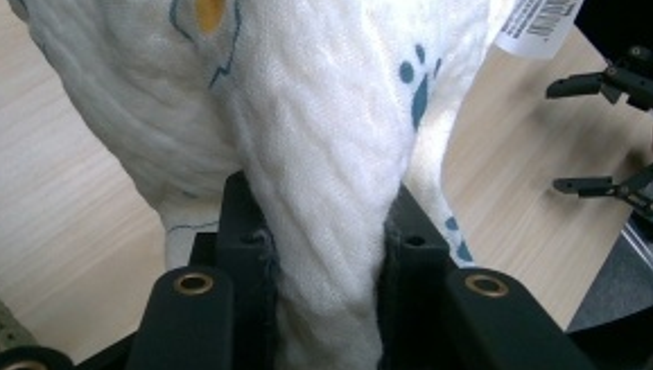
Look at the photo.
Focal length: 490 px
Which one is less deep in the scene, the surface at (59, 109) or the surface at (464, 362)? The surface at (464, 362)
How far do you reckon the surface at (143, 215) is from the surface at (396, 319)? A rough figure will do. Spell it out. Two hundred thirty-three millimetres
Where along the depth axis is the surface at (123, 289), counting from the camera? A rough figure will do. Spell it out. Two hundred sixty-four millimetres
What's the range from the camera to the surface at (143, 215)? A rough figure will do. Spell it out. Two hundred eighty millimetres
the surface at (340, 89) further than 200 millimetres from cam No
